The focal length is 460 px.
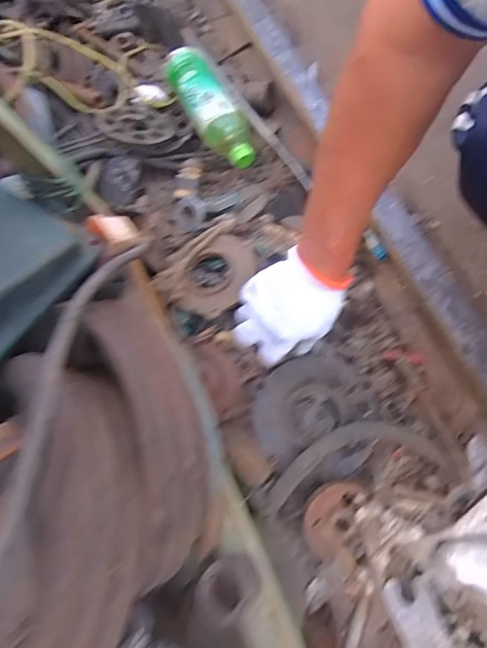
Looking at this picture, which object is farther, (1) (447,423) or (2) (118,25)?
(2) (118,25)

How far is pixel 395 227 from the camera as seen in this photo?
525mm

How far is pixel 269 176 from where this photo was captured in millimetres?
677

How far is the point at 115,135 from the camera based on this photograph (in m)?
0.653

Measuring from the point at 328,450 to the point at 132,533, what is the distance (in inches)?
10.57

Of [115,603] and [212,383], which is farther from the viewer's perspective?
[212,383]

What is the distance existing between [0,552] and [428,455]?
443mm

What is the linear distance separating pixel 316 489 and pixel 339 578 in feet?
0.296

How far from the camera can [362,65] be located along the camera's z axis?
1.074ft

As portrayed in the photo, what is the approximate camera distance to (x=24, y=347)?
1.150 ft

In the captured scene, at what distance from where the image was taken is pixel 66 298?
0.380 meters

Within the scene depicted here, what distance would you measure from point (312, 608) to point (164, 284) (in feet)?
1.319

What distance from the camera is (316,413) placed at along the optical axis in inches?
22.08

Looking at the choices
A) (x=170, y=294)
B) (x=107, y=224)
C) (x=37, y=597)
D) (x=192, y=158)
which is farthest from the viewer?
(x=192, y=158)

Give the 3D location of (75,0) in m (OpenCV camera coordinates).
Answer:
(-0.311, -0.605, 0.833)

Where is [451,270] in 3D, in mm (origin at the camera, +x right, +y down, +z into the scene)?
(279, -73, 594)

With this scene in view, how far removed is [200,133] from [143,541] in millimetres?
570

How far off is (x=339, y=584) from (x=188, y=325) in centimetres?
34.2

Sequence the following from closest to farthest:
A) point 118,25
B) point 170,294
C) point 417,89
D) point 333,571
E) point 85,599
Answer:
1. point 85,599
2. point 417,89
3. point 333,571
4. point 170,294
5. point 118,25

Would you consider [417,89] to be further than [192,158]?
No

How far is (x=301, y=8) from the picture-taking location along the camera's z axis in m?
0.785

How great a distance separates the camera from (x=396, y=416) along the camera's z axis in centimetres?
53.1

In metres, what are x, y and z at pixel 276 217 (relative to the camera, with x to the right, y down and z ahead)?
(0.049, -0.152, 0.638)
